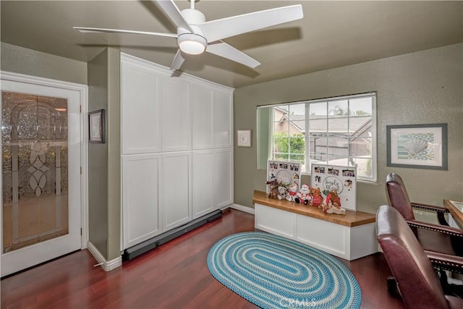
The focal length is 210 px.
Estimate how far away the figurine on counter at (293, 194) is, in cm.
316.4
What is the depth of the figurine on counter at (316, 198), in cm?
292.0
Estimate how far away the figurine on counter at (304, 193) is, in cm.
301.2
